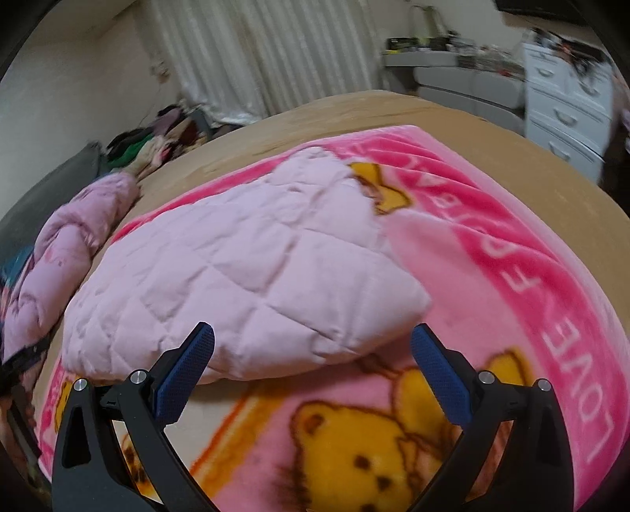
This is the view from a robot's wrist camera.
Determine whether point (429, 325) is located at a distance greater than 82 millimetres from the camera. Yes.
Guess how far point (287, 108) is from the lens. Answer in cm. Roughly 215.2 centimetres from the viewpoint.
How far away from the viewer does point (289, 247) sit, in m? I'd say 0.193 metres.
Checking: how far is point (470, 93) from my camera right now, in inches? Roughly 40.3 inches from the viewpoint.
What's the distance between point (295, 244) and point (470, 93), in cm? ~168.3 centimetres
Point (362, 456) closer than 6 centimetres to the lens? No.
